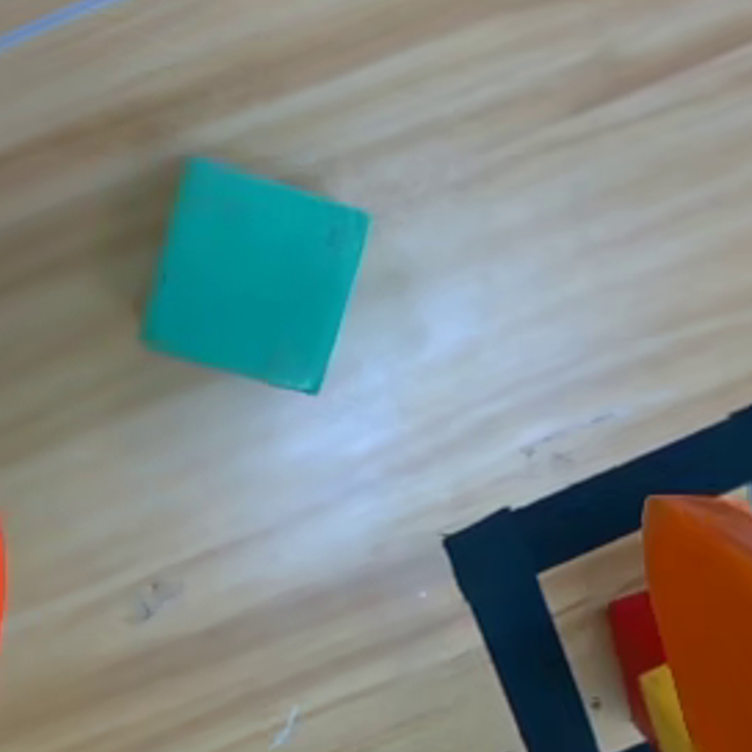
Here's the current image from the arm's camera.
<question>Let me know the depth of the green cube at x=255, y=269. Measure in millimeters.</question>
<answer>Somewhere near 225 mm.</answer>
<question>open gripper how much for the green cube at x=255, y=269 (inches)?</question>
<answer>Somewhere near 1.6 in.</answer>
